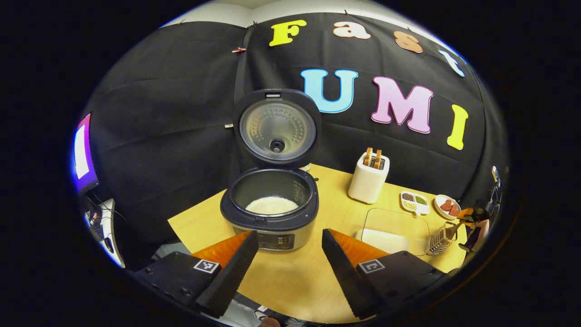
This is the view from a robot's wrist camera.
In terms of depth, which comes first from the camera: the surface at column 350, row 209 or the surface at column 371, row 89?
The surface at column 350, row 209 is closer to the camera.
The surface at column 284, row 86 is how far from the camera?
Roughly 771 mm from the viewpoint.
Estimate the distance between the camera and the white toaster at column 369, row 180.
That's 461 mm.
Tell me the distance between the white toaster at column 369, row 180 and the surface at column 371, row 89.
About 542 mm, straight-line.
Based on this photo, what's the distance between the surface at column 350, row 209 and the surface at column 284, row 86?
~837 mm
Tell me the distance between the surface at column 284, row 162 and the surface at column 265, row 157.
Around 60 mm.
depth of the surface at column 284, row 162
It's about 426 mm away.
